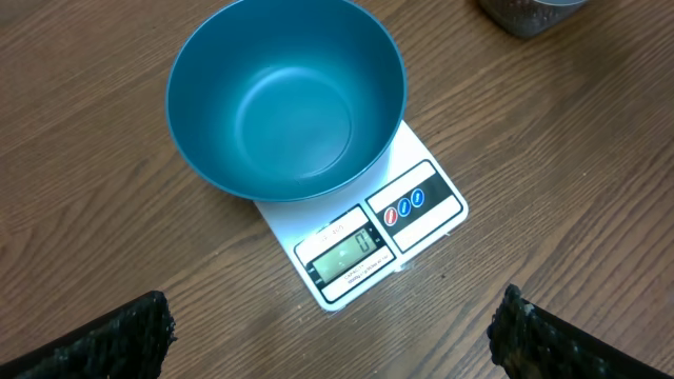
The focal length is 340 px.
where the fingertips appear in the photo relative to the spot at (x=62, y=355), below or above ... above
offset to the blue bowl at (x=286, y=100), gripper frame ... left 46 millimeters, up 10 millimeters and forward 239 millimeters
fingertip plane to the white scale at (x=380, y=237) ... 172 millimeters
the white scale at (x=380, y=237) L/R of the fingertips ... right
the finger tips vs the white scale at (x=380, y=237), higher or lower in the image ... lower
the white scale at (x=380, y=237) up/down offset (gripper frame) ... down 91 millimeters
